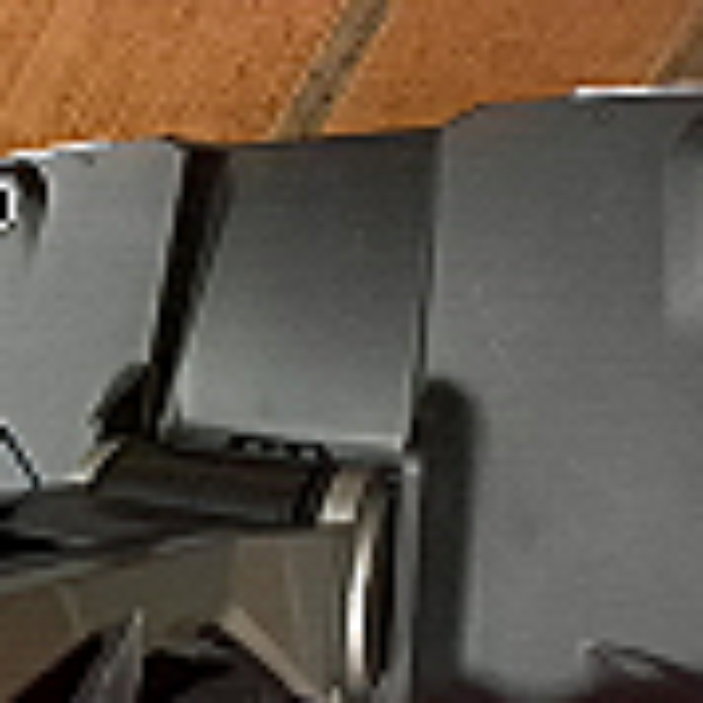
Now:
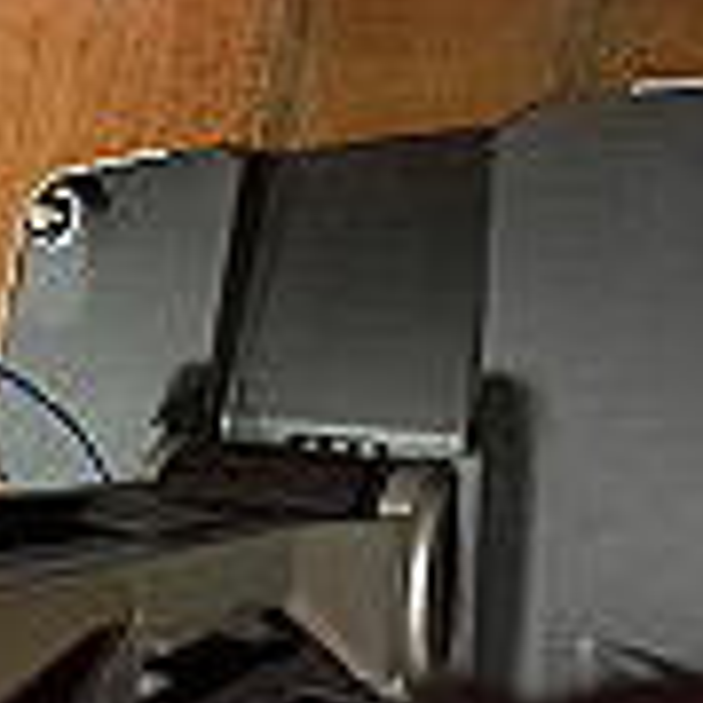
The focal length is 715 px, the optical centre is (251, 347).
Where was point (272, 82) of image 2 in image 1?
out of view
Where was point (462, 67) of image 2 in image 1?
out of view
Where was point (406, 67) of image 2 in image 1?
out of view
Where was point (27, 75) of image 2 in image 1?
out of view
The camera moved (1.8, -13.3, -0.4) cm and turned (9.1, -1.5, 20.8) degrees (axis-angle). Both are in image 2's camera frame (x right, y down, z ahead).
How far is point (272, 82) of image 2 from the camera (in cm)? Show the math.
Match in image 1: out of view, so can't triangulate
Depth by eye ≈ 86.2 cm
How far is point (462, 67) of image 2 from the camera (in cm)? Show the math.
Match in image 1: out of view, so can't triangulate
Depth by eye ≈ 75.9 cm
